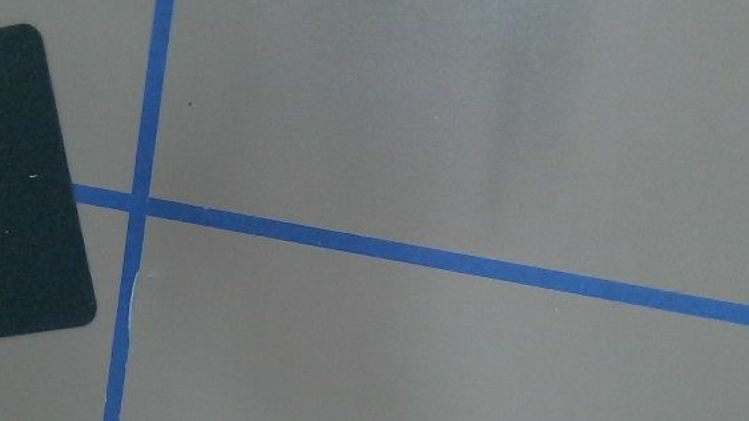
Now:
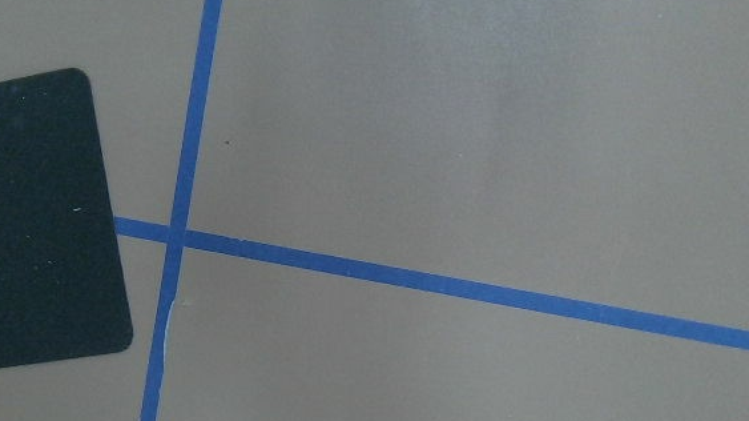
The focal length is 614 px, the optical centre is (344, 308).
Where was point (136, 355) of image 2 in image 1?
[100, 329]
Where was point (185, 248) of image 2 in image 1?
[148, 217]
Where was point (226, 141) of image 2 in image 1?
[189, 103]
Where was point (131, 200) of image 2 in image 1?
[90, 166]
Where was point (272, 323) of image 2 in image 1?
[240, 295]
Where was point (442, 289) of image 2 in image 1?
[417, 260]
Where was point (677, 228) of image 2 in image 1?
[663, 195]
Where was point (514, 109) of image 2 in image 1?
[493, 68]
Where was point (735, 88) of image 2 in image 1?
[726, 45]
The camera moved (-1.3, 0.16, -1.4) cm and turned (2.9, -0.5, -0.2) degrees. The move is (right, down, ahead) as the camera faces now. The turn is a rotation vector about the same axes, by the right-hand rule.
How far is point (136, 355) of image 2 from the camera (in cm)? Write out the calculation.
In image 1: (100, 329)
Lens distortion: small
Without the rotation = (100, 329) rotated by (-2.9, 0.5, 0.2) degrees = (105, 359)
Disparity in x = 105 − 136 = -31 px
Pixels from centre = 105 − 344 = -239 px
Depth = (focal length × move right − pixels from centre × move ahead) / disparity = (614 × (-1.3) − (-239) × (-1.4)) / (-31) = (-798.2 − 334.6) / (-31) = -1132.8 / (-31) = 36.5 cm
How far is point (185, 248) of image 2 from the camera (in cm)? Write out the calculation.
In image 1: (148, 217)
Lens distortion: small
Without the rotation = (148, 217) rotated by (-2.9, 0.5, 0.2) degrees = (155, 248)
Disparity in x = 155 − 185 = -30 px
Pixels from centre = 155 − 344 = -189 px
Depth = (focal length × move right − pixels from centre × move ahead) / disparity = (614 × (-1.3) − (-189) × (-1.4)) / (-30) = (-798.2 − 264.6) / (-30) = -1062.8 / (-30) = 35.4 cm
